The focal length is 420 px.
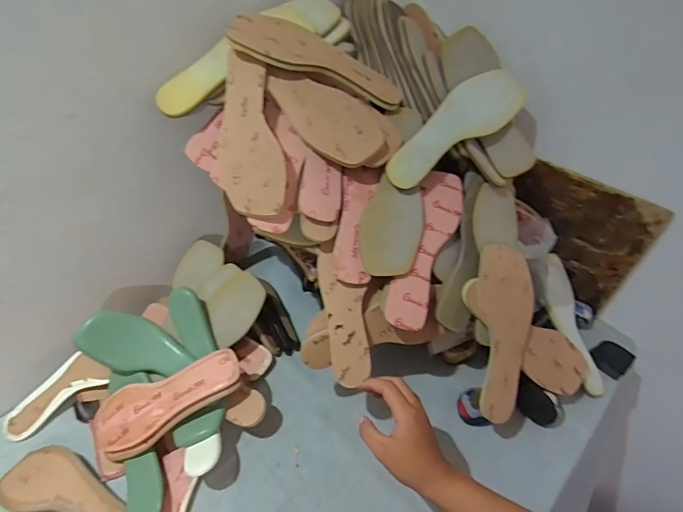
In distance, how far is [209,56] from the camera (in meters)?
0.570

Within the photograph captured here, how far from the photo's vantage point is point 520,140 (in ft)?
2.026

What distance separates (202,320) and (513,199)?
52.6cm

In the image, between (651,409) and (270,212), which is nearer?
(270,212)

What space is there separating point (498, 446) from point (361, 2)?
2.371ft

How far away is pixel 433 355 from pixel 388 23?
532 mm

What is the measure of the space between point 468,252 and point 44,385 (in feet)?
2.286

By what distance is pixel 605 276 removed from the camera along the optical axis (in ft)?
2.342

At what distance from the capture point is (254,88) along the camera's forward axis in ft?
1.783

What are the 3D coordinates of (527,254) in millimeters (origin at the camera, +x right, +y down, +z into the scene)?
(263, -2, 592)

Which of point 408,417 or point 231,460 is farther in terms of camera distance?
point 231,460

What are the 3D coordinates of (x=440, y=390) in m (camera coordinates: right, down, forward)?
(0.166, 0.225, 0.697)

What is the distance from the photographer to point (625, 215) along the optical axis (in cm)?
63.3

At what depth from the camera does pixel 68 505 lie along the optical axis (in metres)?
0.554

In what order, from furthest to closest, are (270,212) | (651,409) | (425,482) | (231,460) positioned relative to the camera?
1. (651,409)
2. (231,460)
3. (270,212)
4. (425,482)

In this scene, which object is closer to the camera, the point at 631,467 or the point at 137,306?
the point at 137,306

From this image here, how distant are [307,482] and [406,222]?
0.398 metres

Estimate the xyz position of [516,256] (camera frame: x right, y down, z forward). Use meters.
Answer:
(0.248, 0.000, 0.592)

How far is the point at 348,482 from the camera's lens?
0.592 meters

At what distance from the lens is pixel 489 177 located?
0.608m

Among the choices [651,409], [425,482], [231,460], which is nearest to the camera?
[425,482]

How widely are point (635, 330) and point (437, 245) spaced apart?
1.748 ft

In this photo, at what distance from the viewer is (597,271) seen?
2.361 ft
